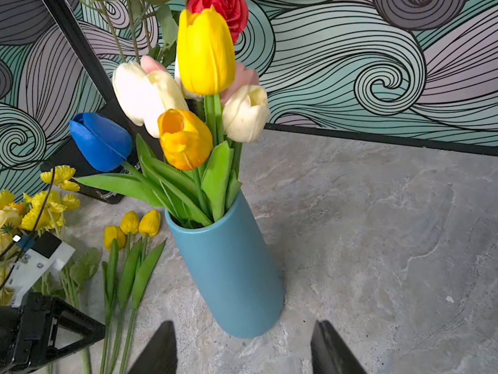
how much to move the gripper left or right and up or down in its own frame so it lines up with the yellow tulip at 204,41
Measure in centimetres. The gripper should go 2.1 cm to the left and 7.3 cm up.
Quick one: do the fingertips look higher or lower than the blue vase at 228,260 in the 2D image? In the 2D image, the fingertips appear lower than the blue vase at 228,260.
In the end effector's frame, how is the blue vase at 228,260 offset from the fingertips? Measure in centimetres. The TCP reaches the blue vase at 228,260 after a tool-frame translation of 1.3 cm to the left, 11.3 cm down and 15.6 cm forward.
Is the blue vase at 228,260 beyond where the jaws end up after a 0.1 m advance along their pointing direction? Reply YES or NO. YES
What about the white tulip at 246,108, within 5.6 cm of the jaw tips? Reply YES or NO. NO
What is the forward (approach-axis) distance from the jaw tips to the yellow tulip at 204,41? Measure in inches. Around 4.3 in to go.
